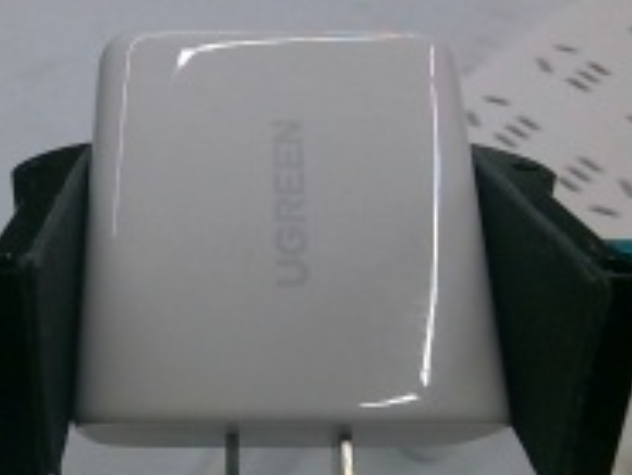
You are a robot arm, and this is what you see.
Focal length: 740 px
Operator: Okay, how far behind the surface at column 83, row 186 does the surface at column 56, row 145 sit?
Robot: 19.9 cm
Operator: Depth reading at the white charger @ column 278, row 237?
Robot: 9.0 cm
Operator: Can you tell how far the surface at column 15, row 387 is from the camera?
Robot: 7.3 cm
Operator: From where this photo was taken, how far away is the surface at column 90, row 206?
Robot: 9.2 cm
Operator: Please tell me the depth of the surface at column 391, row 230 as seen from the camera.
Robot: 9.3 cm
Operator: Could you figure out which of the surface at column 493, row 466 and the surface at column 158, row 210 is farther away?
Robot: the surface at column 493, row 466
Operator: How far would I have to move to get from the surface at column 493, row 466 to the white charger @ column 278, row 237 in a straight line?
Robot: 16.9 cm
